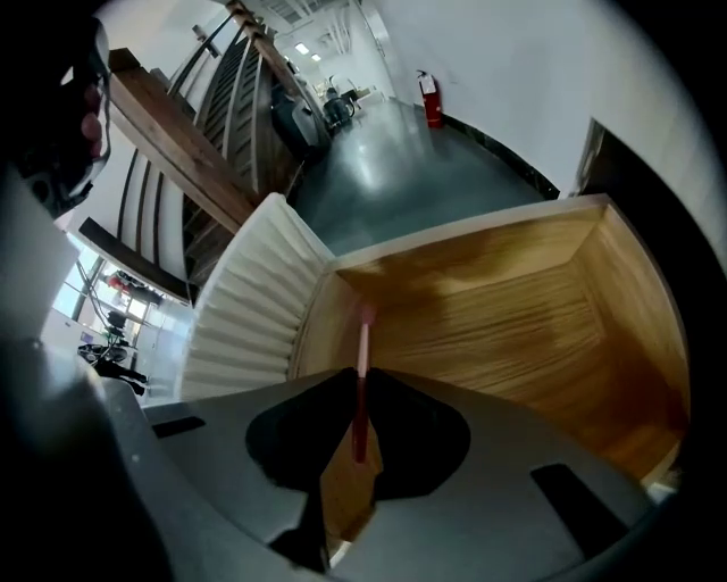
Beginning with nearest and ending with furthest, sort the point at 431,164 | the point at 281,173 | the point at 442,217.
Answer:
1. the point at 442,217
2. the point at 431,164
3. the point at 281,173

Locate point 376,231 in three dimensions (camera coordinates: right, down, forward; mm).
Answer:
(67, -244, 730)

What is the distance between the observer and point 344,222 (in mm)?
848

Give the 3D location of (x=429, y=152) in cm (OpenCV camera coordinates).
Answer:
(43.6, -85.1, 88.2)

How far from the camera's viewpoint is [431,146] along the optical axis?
922 mm

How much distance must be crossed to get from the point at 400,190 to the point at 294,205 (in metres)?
0.805

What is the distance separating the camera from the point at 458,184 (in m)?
0.670

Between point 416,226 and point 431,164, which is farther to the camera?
point 431,164

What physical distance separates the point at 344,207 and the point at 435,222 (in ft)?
1.702

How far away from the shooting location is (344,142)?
159.8 cm

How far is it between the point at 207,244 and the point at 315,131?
1.559 meters

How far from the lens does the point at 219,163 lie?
18.51 inches

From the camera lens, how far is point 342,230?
0.824 m

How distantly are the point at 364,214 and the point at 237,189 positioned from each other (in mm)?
585

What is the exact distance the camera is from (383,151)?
111.7 centimetres

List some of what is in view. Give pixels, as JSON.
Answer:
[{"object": "thin pink-and-red makeup pencil", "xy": [365, 340]}, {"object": "open wooden drawer", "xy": [512, 331]}, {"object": "ribbed white chair", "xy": [245, 306]}]

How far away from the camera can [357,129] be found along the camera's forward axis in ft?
5.787

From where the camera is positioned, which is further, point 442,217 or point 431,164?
point 431,164
